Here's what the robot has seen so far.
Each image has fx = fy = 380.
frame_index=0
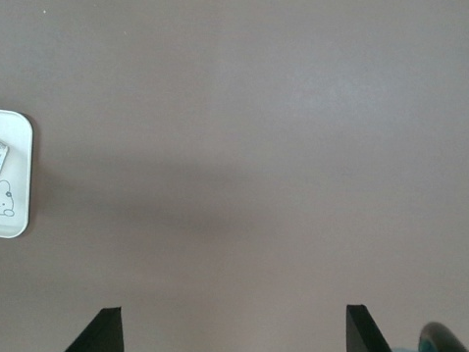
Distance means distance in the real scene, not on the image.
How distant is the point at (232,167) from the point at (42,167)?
32.4cm
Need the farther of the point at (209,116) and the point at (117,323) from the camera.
The point at (209,116)
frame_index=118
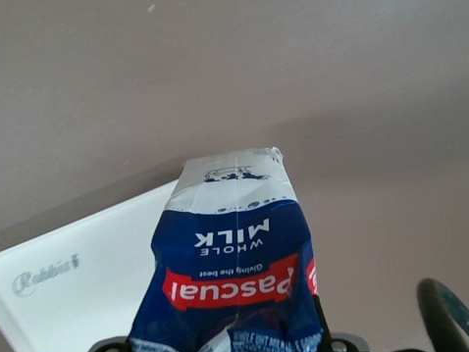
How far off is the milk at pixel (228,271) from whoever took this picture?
14.6cm
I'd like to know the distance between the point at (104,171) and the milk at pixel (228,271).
30.2cm
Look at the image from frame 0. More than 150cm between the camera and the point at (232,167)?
Nope
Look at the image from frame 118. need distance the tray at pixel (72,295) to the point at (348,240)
32.1cm
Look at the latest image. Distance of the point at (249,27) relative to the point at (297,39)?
4.9cm
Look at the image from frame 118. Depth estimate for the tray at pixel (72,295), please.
44.2cm
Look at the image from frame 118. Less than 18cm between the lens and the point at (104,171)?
Nope
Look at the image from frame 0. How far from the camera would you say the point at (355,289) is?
65.3cm
